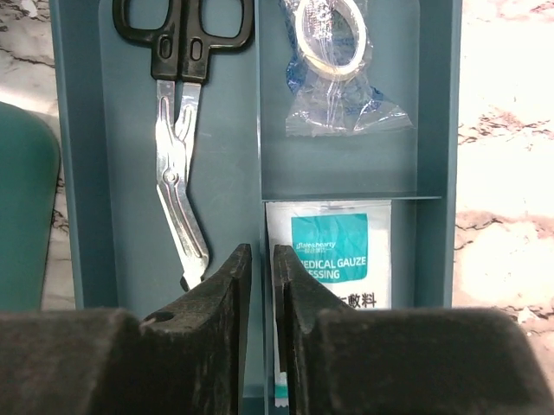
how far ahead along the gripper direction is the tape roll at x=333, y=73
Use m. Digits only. 0.052
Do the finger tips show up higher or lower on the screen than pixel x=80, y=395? higher
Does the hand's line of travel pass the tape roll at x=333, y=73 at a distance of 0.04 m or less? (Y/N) N
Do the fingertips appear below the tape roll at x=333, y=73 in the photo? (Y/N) Y
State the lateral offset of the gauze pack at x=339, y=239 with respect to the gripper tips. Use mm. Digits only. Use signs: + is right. 33
